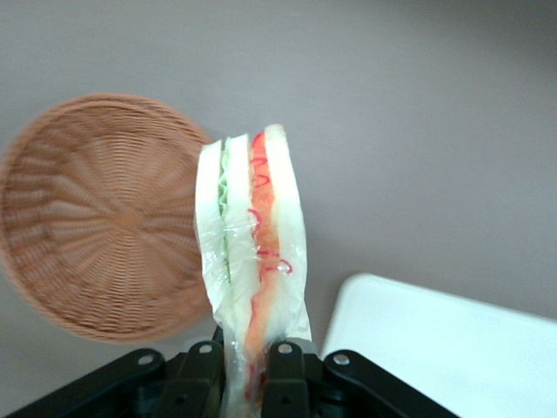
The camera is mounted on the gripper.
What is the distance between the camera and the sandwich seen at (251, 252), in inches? I'd say 5.7 inches.
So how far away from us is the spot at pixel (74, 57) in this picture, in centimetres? That's 41.7 centimetres.
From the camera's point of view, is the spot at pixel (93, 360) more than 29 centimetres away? Yes.
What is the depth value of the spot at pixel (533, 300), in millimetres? Roughly 466 millimetres from the viewpoint.
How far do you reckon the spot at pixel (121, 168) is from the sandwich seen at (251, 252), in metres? The distance is about 0.340 metres.
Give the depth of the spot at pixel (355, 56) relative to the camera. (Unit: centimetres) 42.3 centimetres from the camera.
